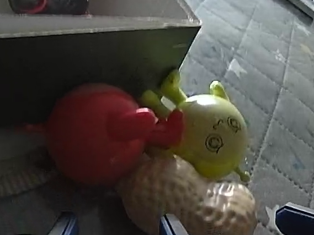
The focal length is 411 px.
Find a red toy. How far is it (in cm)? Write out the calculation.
Position in the image: (100, 133)
Endpoints: (92, 185), (127, 92)
Size in pixels = √((127 - 92)² + (185 - 92)²) = 99 px
Actual size ≈ 4.6 cm
Distance from the camera = focal length · actual size / size in pixels = 411 · 4.6 / 99 = 19.1 cm
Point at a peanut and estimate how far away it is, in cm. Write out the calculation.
Position in the image: (189, 196)
Endpoints: (125, 177), (253, 234)
Size in pixels = √((253 - 125)² + (234 - 177)²) = 140 px
Actual size ≈ 6.8 cm
Distance from the camera = focal length · actual size / size in pixels = 411 · 6.8 / 140 = 20.0 cm
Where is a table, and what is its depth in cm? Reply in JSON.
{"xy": [310, 89], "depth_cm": 38.4}
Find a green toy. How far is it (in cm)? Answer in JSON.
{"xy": [213, 133], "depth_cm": 20.8}
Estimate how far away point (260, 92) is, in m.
0.34
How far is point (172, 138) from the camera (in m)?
0.20
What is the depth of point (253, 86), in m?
0.34
